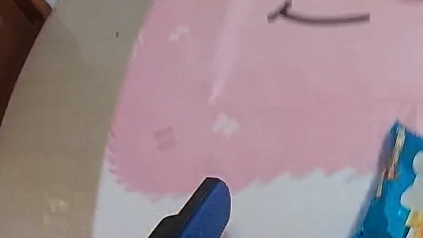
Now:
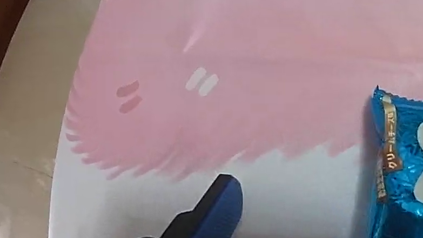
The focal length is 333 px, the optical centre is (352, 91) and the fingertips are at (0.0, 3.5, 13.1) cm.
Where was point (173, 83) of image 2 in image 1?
[202, 127]
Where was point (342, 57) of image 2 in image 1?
[333, 102]
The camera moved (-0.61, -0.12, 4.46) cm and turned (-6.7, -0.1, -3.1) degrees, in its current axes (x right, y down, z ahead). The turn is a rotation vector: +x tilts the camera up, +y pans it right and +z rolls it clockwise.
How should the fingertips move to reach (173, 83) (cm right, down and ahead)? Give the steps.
Match in image 1: (202, 127)
Lens distortion: too large to triangulate
Estimated depth ≈ 13.8 cm
Right of the camera ≈ -8.3 cm
Down from the camera ≈ -0.4 cm
Offset = (right, down, depth) − fingertips = (-8.3, -0.4, 13.8) − (0.0, 3.5, 13.1) = (-8.3, -3.9, 0.7) cm
Between the fingers? no
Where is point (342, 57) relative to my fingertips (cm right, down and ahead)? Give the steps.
Match in image 1: (333, 102)
Lens distortion: small
Corrected for the turn = (333, 102) rotated by (6.7, 0.1, 3.1) degrees = (334, 62)
Shift in x = 334 − 342 = -8 px, too small to triangulate
Estimated depth ≈ 14.1 cm
Right of the camera = (x − centre x) × depth ÷ focal length = (342 − 352) × 14.1 ÷ 333 = -0.4 cm
Down from the camera = (y − centre y) × depth ÷ focal length = (57 − 91) × 14.1 ÷ 333 = -1.4 cm
Offset = (right, down, depth) − fingertips = (-0.4, -1.4, 14.1) − (0.0, 3.5, 13.1) = (-0.4, -4.9, 1.0) cm
Between the fingers? no
